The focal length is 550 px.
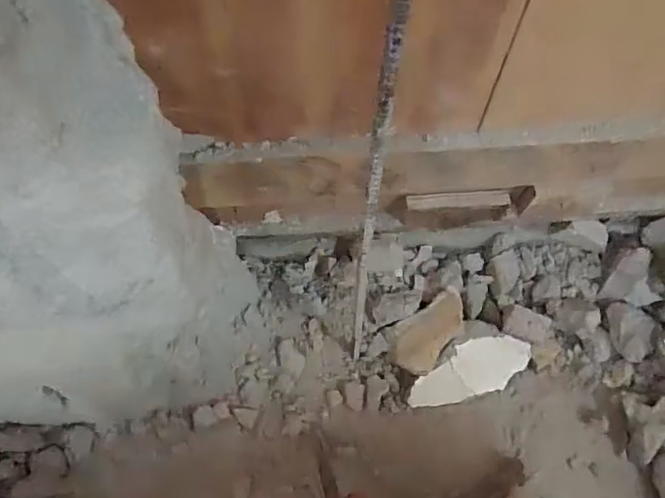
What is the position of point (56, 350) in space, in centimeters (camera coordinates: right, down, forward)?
(-25.2, 9.3, 51.5)

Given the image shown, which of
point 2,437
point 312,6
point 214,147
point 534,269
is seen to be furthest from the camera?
point 534,269

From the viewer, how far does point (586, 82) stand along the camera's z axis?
0.538 m

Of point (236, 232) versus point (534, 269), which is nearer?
point (236, 232)

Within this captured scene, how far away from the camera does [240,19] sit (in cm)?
42.0

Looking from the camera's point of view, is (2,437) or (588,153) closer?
(588,153)

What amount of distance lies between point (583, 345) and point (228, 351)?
483 mm

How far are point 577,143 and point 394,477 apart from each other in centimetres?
44.7

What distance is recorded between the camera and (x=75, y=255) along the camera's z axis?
384 mm

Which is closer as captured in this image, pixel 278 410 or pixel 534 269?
pixel 278 410

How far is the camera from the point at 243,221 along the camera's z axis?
2.192 feet

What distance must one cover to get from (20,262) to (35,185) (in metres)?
0.110

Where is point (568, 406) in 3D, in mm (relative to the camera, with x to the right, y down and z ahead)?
(314, 209, 713)

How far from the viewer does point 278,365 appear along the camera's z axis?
0.710 m

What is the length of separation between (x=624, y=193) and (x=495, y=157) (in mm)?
219

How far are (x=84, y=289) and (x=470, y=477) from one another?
500 millimetres

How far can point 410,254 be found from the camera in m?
0.763

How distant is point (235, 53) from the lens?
1.465ft

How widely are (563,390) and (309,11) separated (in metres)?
0.587

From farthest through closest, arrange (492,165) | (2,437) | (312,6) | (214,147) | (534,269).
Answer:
1. (534,269)
2. (2,437)
3. (492,165)
4. (214,147)
5. (312,6)

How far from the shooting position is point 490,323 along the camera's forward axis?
752 millimetres

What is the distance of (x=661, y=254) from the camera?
72.2 cm

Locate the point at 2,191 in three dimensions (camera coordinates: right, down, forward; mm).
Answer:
(-181, -31, 309)
